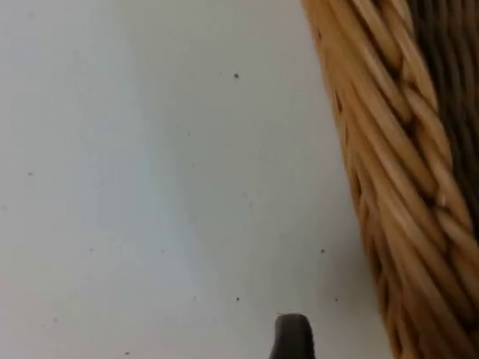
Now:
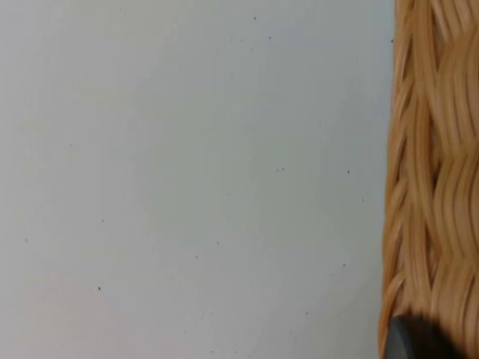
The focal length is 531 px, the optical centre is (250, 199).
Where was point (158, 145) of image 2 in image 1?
out of view
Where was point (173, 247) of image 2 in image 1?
out of view
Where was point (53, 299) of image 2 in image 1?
out of view
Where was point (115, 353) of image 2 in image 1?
out of view
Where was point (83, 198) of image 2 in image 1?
out of view
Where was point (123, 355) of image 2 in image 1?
out of view
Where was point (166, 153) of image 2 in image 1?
out of view
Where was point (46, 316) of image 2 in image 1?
out of view
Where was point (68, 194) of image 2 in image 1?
out of view
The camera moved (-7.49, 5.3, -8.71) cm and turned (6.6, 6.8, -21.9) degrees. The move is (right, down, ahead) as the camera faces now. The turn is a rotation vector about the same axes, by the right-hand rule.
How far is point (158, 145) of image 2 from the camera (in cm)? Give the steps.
Match in image 1: out of view, so can't triangulate
Estimated depth ≈ 21.1 cm
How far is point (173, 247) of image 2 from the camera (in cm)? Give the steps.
Match in image 1: out of view, so can't triangulate
Estimated depth ≈ 21.0 cm
